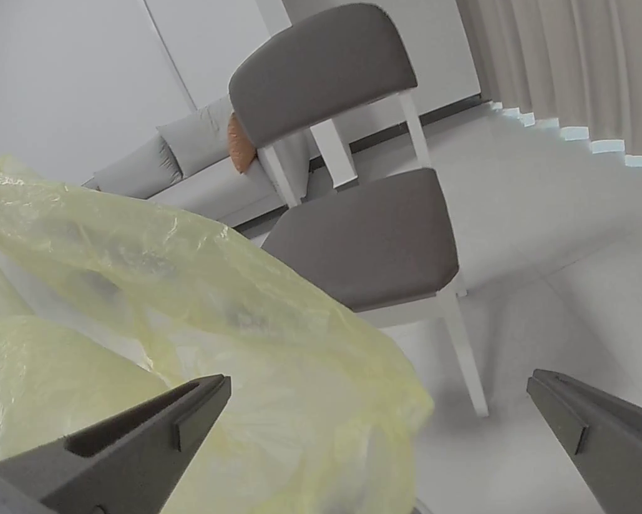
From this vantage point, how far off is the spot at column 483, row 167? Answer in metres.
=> 1.39 metres
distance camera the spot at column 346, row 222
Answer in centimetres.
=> 57 centimetres
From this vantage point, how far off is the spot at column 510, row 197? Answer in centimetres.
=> 111 centimetres
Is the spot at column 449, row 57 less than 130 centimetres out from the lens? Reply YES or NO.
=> NO
